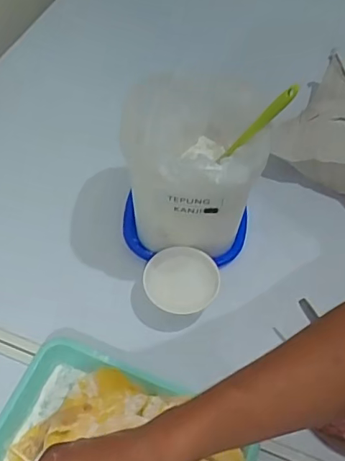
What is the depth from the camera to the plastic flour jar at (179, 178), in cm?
62.8
